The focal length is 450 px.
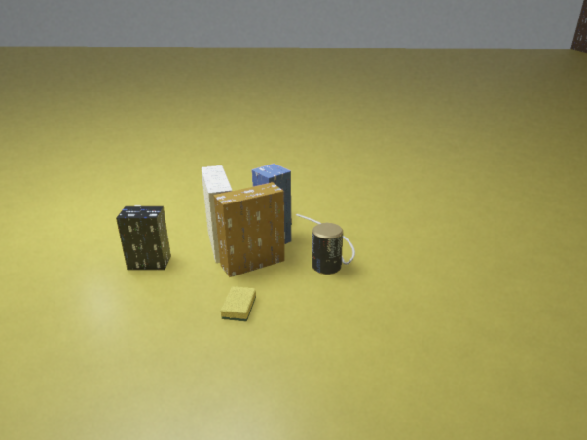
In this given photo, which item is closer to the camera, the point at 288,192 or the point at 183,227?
the point at 288,192

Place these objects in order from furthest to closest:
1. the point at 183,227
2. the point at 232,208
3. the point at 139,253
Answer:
the point at 183,227, the point at 139,253, the point at 232,208

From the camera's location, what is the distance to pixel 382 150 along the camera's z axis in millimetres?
1923

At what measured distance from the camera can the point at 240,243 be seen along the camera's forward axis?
1.06 m

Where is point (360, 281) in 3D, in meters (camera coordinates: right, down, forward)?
(0.161, 0.148, 1.068)

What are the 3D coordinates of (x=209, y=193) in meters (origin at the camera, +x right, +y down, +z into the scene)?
(-0.197, -0.063, 1.051)

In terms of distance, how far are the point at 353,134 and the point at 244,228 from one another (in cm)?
122.7

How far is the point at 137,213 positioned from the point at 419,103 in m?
2.09

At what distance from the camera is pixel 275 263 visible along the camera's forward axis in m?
1.14

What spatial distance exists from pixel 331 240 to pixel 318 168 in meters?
0.73

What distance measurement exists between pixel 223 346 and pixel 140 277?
0.33 metres

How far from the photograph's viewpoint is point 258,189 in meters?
1.07

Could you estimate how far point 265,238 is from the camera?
1090 mm

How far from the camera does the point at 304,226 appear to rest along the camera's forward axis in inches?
51.86

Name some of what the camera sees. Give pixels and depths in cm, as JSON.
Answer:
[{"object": "can", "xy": [327, 248], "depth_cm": 105.6}, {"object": "sponge", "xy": [238, 304], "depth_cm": 95.6}, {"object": "box", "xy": [144, 237], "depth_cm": 107.2}]

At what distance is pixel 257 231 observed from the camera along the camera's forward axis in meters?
1.07

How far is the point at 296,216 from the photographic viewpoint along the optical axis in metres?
1.37

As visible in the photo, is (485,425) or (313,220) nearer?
(485,425)
